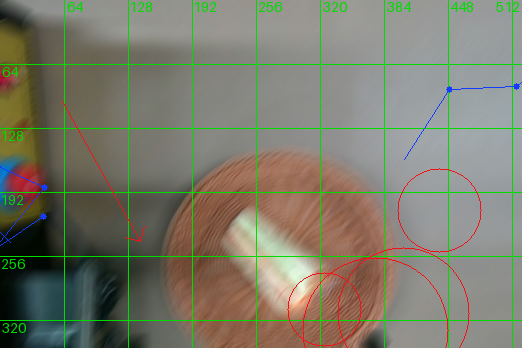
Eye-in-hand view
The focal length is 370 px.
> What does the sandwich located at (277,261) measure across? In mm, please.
57
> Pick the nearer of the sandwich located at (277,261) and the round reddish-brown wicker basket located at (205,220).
sandwich
